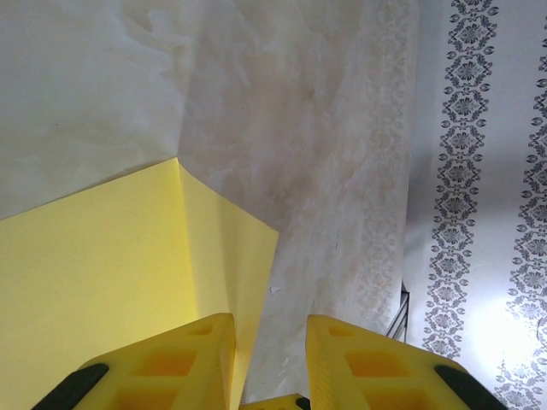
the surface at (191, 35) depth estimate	16.0 cm
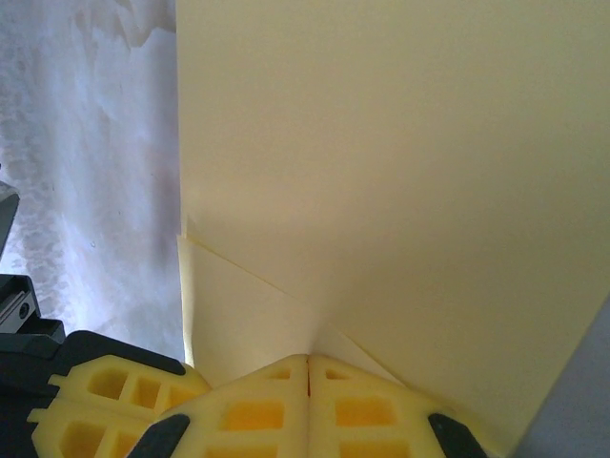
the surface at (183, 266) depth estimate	12.9 cm
